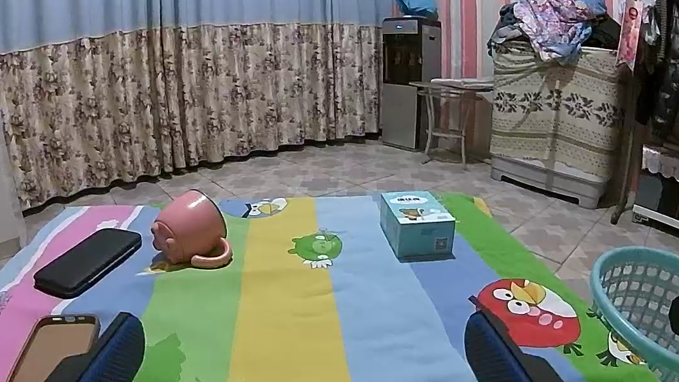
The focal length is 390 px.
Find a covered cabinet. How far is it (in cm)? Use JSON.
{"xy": [557, 120], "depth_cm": 176.9}
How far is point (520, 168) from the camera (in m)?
2.051
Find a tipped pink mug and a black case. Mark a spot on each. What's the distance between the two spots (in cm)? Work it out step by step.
Tipped pink mug: pixel (191, 231), depth ≈ 44.5 cm
Black case: pixel (90, 263), depth ≈ 42.8 cm
Offset in the image plane ≈ 13.7 cm
Depth offset = 44.5 - 42.8 = 1.7 cm
Straight-line distance = √(offset in the image plane² + depth offset²) = √(13.7² + 1.7²) = 13.8 cm
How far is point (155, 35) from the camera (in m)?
2.100
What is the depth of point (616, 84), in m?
1.468
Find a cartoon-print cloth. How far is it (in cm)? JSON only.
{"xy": [290, 374], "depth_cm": 28.9}
